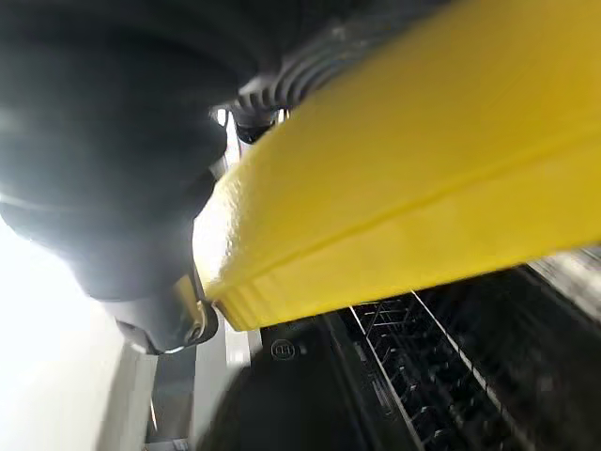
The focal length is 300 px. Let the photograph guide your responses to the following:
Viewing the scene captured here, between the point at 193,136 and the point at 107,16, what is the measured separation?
0.02 metres

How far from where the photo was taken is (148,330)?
7.9 cm

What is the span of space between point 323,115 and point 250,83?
0.058ft

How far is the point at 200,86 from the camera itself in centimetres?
5.1

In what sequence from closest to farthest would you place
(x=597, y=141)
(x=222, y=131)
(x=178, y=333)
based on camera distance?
(x=597, y=141)
(x=222, y=131)
(x=178, y=333)

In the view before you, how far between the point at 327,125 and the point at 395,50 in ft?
0.06

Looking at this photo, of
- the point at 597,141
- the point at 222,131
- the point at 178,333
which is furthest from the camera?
the point at 178,333

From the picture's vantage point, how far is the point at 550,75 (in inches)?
1.68

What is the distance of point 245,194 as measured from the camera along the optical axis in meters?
0.09

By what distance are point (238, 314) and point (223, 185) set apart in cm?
4.2

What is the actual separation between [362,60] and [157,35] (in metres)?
0.04

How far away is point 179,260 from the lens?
75 millimetres

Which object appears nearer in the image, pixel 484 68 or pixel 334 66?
pixel 484 68

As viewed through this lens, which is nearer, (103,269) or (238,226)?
(103,269)

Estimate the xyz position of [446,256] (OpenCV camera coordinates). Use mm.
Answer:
(30, 3, 56)

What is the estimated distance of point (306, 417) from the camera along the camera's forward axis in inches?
4.24

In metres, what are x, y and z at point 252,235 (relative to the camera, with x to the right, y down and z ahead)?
(-0.010, -0.001, 0.086)

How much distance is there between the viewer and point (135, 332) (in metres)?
0.08

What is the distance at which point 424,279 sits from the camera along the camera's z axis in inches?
2.38

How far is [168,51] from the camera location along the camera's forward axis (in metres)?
0.04

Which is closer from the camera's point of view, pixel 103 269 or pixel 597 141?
pixel 597 141

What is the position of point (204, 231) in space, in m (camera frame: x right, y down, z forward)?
(-0.028, -0.003, 0.101)

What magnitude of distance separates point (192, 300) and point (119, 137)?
5.1cm
